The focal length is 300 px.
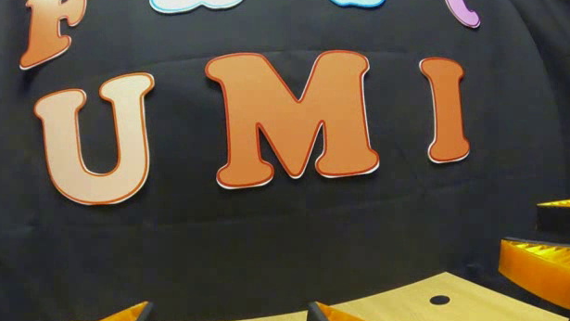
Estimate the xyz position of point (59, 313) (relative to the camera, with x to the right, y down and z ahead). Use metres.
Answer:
(-0.558, 0.445, 0.497)

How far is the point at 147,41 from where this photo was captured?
56.4cm

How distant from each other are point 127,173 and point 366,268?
23.81 inches

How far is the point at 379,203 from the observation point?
0.672 m

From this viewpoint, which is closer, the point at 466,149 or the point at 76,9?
the point at 76,9

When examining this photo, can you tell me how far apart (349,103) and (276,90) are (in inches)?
6.56

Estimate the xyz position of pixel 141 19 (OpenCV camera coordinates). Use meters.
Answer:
(-0.314, -0.386, 0.563)

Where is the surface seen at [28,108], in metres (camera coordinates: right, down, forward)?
(-0.594, -0.159, 0.498)

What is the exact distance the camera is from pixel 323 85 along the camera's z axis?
632 millimetres

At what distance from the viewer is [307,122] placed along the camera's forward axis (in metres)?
0.617

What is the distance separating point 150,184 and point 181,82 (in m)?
0.256

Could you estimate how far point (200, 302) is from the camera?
58.1 centimetres

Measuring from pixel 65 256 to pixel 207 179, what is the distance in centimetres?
41.3

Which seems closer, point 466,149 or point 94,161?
point 94,161

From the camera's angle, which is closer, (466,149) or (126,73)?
(126,73)

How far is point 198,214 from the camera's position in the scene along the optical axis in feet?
1.924

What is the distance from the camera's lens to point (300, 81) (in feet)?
2.035

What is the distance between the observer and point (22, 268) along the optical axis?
48.4cm

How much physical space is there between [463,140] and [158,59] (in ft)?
2.564

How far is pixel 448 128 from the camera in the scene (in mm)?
690

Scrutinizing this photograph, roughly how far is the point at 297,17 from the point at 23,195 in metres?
0.828
